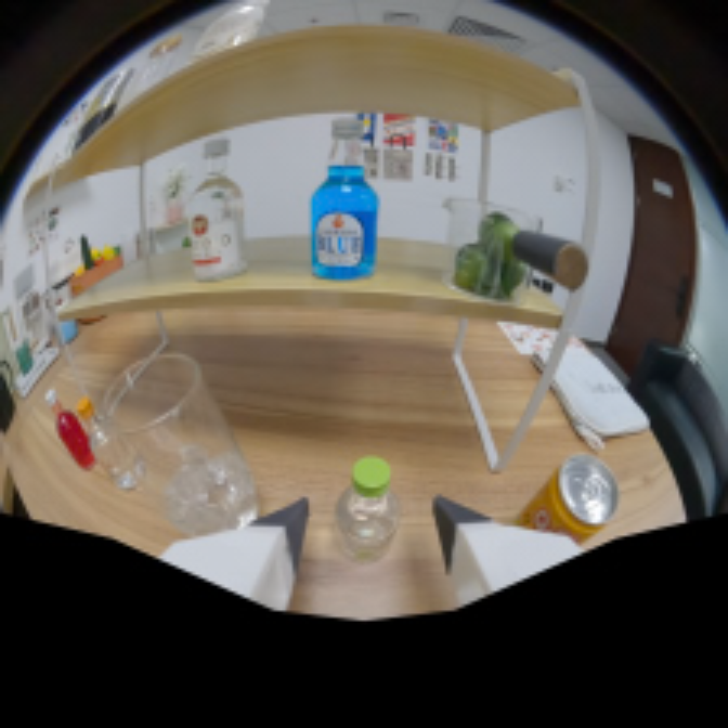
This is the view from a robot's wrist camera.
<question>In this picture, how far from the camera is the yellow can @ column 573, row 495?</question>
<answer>10.5 cm</answer>
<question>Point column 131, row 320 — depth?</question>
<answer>48.6 cm</answer>
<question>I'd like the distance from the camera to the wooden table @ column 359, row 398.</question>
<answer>31.7 cm</answer>
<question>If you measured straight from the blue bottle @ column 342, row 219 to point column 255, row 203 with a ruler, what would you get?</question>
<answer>198.7 cm</answer>
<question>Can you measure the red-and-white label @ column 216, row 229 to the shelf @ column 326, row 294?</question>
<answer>8.3 cm</answer>
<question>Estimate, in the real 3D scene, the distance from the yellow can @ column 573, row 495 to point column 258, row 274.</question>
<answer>22.8 cm</answer>
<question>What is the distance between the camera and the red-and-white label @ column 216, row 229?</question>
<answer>14.0 cm</answer>
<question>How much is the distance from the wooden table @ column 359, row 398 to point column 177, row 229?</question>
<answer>154.7 cm</answer>
